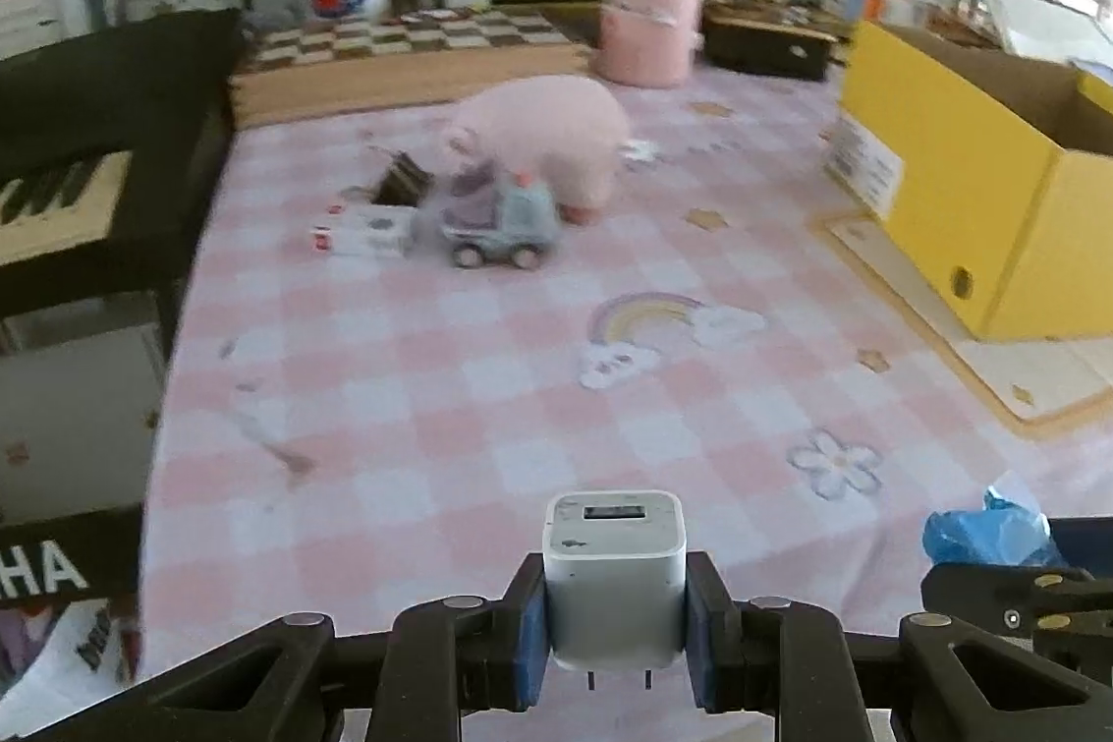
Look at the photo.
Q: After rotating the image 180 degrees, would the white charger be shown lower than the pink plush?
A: no
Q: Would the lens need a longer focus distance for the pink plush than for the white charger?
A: yes
